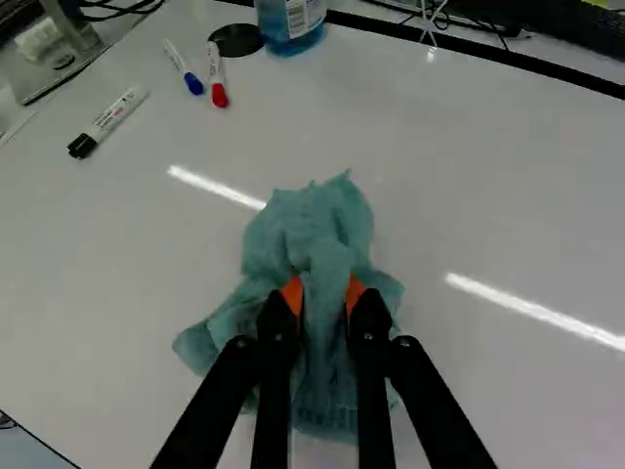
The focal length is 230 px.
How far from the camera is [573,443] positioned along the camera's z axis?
16.0cm

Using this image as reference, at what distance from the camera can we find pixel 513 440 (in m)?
0.162

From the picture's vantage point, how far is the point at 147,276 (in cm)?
21.2

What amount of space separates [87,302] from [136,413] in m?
0.106

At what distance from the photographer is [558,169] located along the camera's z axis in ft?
0.849

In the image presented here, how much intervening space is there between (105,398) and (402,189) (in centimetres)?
31.4

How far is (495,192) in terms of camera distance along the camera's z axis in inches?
9.71

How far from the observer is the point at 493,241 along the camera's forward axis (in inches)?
8.85

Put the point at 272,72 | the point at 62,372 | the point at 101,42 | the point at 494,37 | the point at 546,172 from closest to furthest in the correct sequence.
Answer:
the point at 62,372
the point at 546,172
the point at 272,72
the point at 494,37
the point at 101,42

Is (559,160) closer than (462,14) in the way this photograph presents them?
Yes

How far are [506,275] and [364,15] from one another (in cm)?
44.3

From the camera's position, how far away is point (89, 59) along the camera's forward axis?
39.3cm

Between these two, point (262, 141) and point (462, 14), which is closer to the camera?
point (262, 141)

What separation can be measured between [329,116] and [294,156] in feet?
0.250

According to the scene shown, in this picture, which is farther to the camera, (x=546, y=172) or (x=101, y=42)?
(x=101, y=42)

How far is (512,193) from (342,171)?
0.599 ft

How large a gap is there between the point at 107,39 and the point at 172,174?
1.350 feet

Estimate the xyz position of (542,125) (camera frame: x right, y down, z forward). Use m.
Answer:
(0.276, -0.147, 0.284)

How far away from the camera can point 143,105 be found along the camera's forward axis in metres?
0.300

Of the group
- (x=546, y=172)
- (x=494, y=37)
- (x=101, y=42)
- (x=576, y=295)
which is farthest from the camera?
(x=101, y=42)

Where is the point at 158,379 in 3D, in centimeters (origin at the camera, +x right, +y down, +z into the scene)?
(-12.5, 10.5, 17.7)

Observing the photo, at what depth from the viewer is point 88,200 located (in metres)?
0.244

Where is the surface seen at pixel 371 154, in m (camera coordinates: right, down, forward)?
(0.057, -0.102, 0.267)
